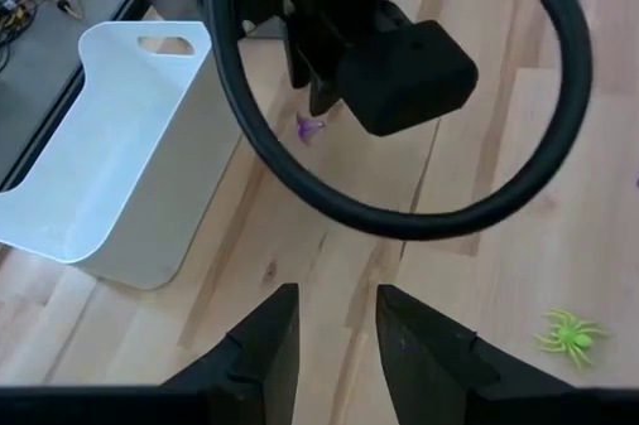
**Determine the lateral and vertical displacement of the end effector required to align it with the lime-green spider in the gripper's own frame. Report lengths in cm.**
13.3 right / 7.4 down

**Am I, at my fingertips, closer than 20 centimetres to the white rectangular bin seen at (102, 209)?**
Nope

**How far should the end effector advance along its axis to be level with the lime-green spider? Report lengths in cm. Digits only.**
8.9

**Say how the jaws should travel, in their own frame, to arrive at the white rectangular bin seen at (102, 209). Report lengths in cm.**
18.3 left / 4.8 down / 23.9 forward

